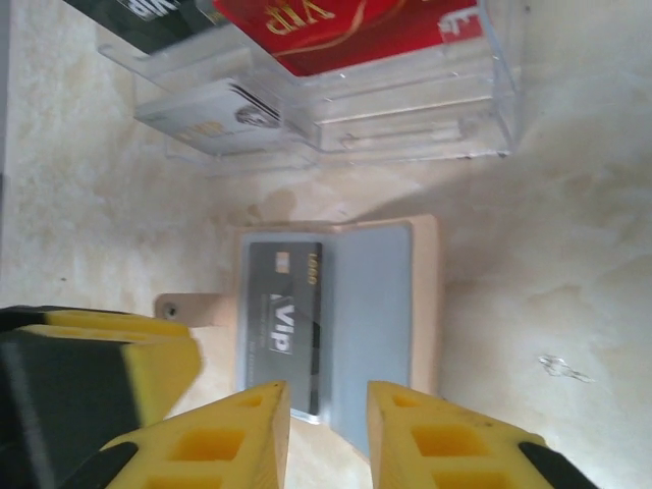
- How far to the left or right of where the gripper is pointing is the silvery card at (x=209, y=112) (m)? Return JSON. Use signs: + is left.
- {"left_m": 0.059}
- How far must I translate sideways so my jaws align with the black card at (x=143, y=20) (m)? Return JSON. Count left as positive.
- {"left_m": 0.093}
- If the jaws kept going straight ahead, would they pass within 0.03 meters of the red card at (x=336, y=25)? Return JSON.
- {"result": false}
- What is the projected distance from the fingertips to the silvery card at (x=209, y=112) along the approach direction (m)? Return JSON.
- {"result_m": 0.143}
